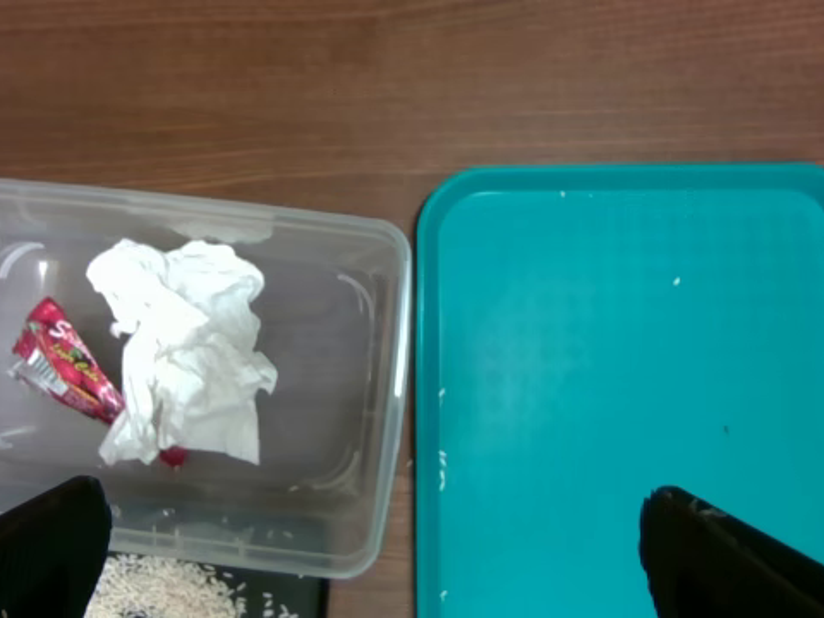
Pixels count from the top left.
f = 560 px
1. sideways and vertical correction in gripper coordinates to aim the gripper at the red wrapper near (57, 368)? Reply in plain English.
Go 0.204 m left and 0.116 m down.
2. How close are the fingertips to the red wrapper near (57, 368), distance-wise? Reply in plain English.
Around 0.329 m, I'd say.
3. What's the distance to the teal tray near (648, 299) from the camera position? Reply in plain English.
Depth: 0.384 m.
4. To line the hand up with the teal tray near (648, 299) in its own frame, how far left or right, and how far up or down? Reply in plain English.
Go 0.187 m right and 0.090 m down.
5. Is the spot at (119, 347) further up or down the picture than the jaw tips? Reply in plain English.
In the picture, the spot at (119, 347) appears further up.
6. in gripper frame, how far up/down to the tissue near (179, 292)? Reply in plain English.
The gripper should go 0.073 m down.
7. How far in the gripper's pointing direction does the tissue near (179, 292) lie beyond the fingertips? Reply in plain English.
About 0.250 m along the axis.
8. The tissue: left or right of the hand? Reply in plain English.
Easy: left.
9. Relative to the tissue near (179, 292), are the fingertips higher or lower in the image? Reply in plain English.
In the image, the fingertips appear lower than the tissue near (179, 292).
